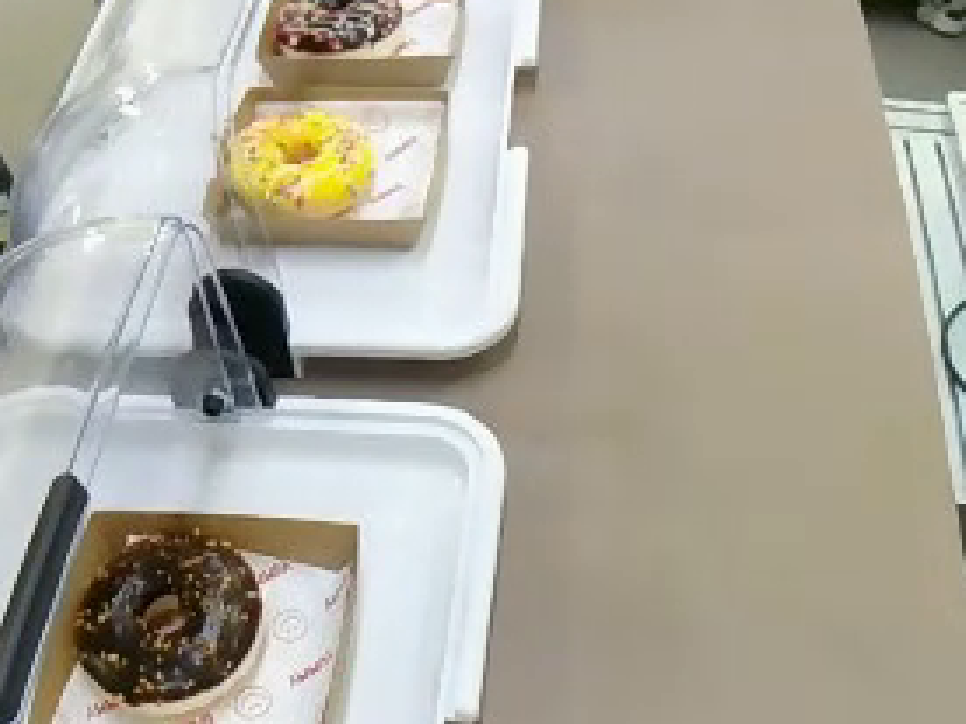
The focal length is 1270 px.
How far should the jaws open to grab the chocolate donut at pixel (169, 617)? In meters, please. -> 0.09 m.
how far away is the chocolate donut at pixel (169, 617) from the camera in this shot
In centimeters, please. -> 60 cm.
